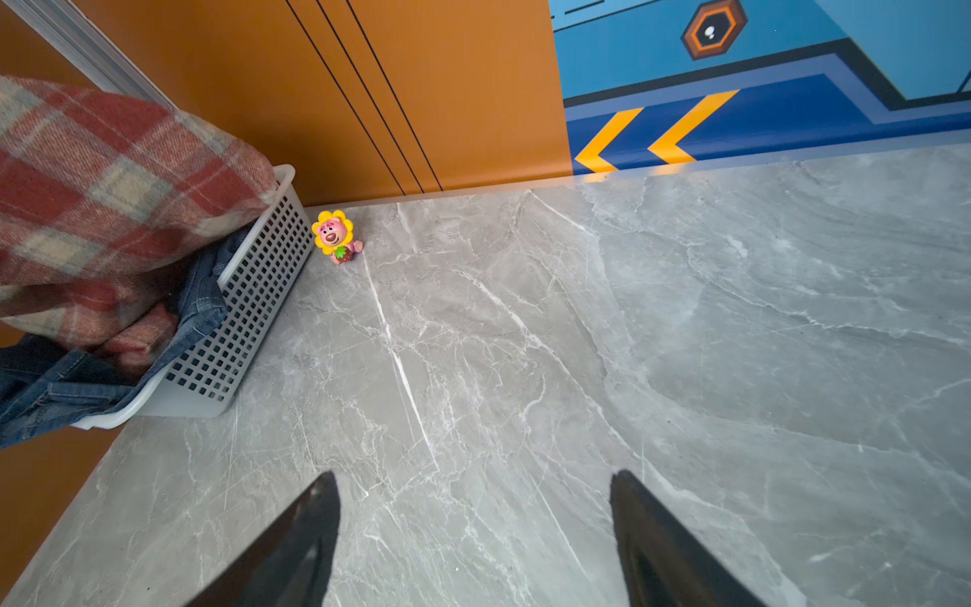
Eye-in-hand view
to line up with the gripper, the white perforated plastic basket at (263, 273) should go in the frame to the right.
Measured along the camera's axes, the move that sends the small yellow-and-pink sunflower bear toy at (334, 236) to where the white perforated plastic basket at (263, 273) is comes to 83 mm left, 48 mm down and 21 mm back.
